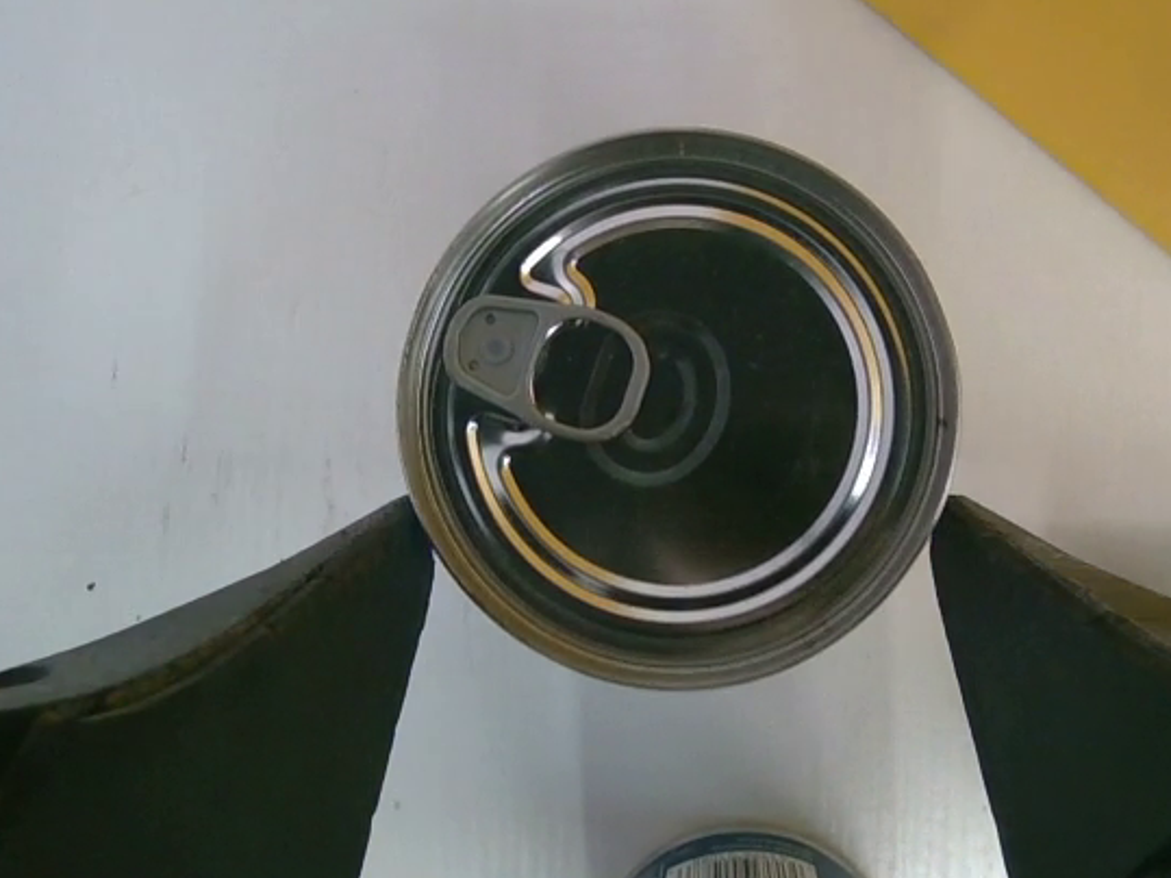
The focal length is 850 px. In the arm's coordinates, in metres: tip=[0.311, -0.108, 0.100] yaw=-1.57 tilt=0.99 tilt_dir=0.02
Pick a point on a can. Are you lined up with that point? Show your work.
Can: pixel (681, 392)
Going straight down, the gripper lands at: (678, 522)
Error right in the image: about 0.001 m
Error up in the image: about 0.021 m
Image right, in the arm's axes = (cos(yaw), sin(yaw)) = (cos(-1.57), sin(-1.57)) = (0.001, -1.000)
Image up, in the arm's axes = (-sin(yaw), cos(yaw)) = (1.000, 0.001)
Move = error right * image right + error up * image up = 0.001 * (0.001, -1.000) + 0.021 * (1.000, 0.001) = (0.021, -0.001) m
New position = tip + move = (0.311, -0.108) + (0.021, -0.001) = (0.332, -0.109) m
Length of the move = sqrt(0.021^2 + (-0.001)^2) = 0.021 m
Lined up (within 0.02 m)? 0.021 >= 0.02, so no
